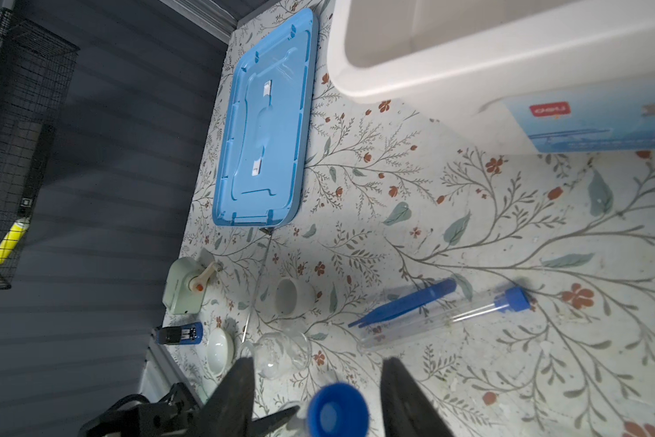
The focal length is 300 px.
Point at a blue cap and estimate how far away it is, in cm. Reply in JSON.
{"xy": [339, 420], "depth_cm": 7.5}
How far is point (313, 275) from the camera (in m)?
0.38
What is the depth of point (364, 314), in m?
0.31
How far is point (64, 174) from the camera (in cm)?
57.3
